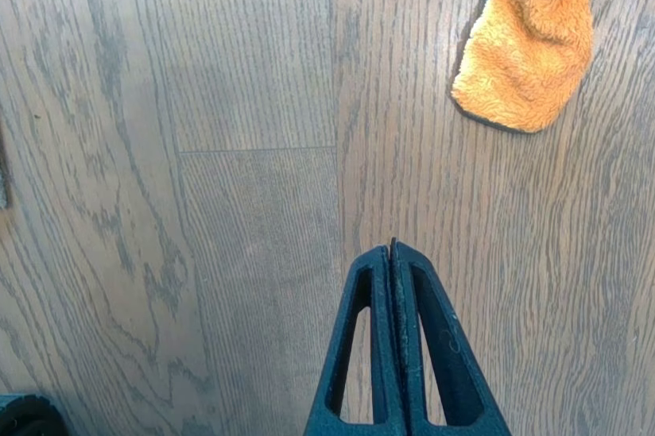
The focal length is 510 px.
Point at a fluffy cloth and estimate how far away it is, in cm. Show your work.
Pixel: (525, 63)
Endpoints: (470, 36), (583, 73)
Apparent span = √((583 - 470)² + (73 - 36)²) = 119 px
Physical span ≈ 8.2 cm
Depth = focal length · physical span / apparent span = 510 · 8.2 / 119 = 35.1 cm
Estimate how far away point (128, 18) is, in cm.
37.1
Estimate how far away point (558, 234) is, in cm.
42.3
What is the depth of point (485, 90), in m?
0.369
